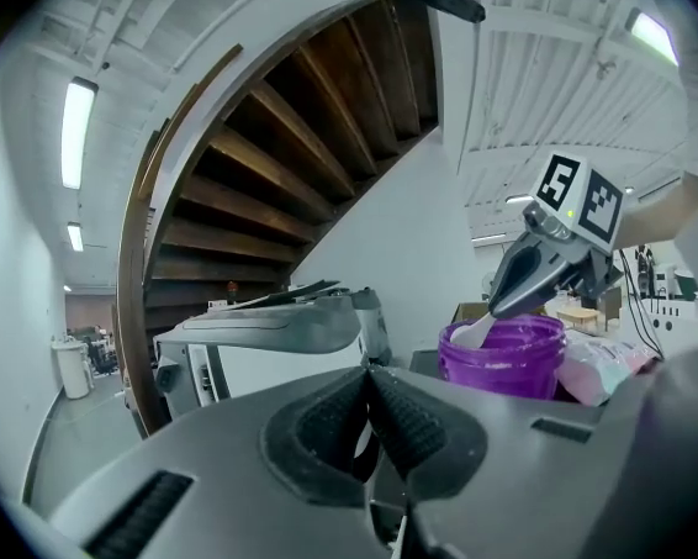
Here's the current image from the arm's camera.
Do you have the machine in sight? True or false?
True.
